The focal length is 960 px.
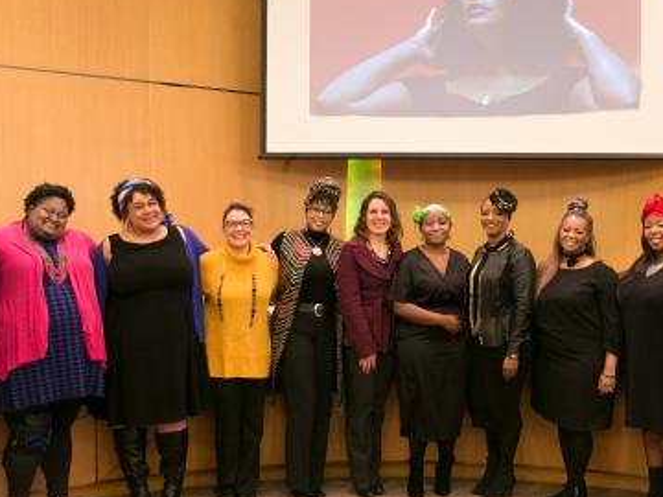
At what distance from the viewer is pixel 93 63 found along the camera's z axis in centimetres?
532

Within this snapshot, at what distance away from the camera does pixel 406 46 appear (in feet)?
18.3

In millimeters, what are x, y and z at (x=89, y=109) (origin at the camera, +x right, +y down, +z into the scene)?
(-1284, -743, 5292)

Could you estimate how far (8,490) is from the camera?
182 inches

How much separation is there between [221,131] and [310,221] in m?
1.07

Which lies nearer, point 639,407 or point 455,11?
point 639,407

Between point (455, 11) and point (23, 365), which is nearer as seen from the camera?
point (23, 365)

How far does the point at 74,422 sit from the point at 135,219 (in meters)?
1.16

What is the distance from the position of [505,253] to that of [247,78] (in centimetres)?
199

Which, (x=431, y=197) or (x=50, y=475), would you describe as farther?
(x=431, y=197)

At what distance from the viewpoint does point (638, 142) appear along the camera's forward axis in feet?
17.1

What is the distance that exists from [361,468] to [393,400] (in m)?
0.55

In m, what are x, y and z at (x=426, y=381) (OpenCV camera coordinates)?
(0.49, 0.69, 4.90)

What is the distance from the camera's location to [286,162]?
581cm

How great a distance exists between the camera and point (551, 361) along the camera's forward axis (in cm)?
477

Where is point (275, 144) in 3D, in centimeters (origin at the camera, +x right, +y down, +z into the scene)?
(-32, -60, 561)

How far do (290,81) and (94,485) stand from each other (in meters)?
2.46

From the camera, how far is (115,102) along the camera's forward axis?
537 cm

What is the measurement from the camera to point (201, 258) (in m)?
4.87

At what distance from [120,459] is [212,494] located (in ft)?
2.04

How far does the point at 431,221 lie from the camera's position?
16.1ft
